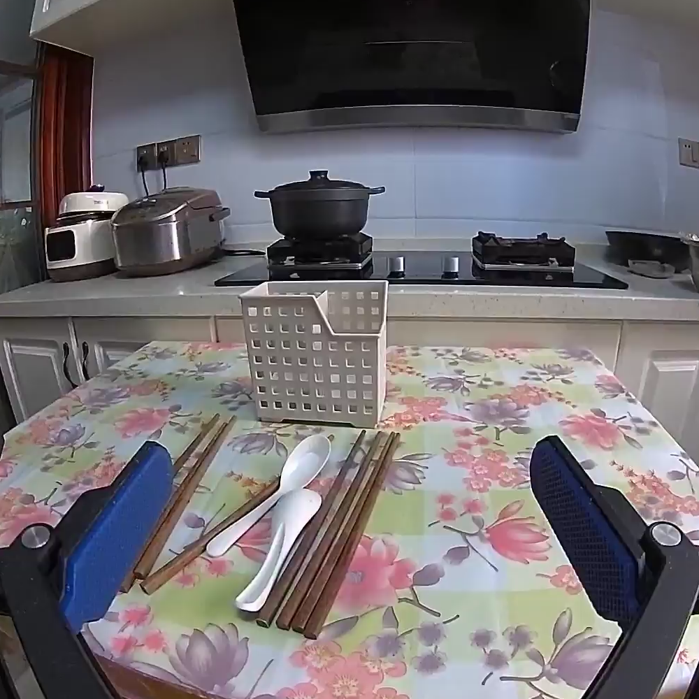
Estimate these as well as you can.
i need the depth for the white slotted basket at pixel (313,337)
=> 440 mm
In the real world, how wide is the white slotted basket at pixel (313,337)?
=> 148 mm
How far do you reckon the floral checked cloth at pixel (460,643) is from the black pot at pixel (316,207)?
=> 832 mm
